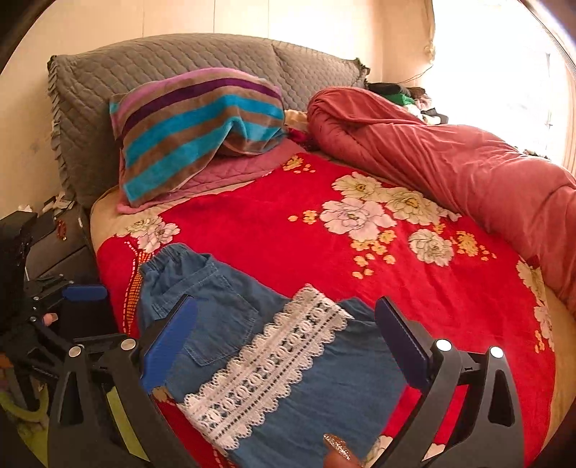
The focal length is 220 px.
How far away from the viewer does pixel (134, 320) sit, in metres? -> 0.241
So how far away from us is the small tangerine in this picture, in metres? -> small tangerine not found
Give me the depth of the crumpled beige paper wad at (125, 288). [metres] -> not in this picture
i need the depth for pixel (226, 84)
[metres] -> 0.528
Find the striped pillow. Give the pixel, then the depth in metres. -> (194, 126), 0.496 m
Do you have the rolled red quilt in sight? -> yes
